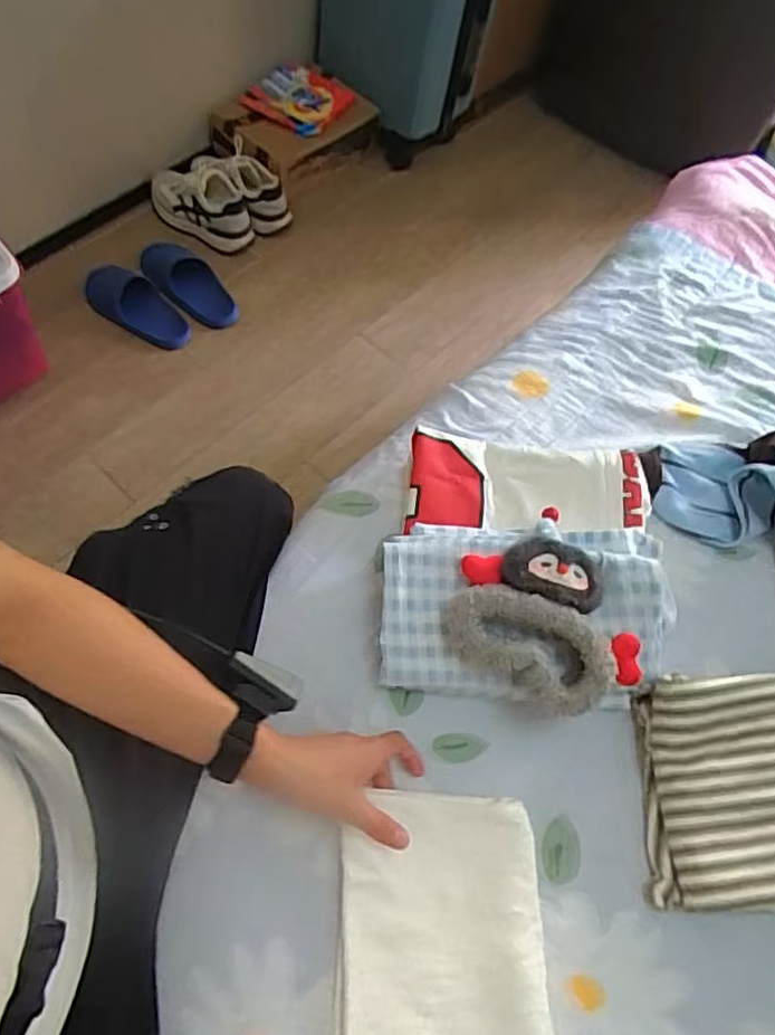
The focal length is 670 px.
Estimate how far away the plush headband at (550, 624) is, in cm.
62.4
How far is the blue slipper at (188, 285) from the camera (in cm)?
142.4
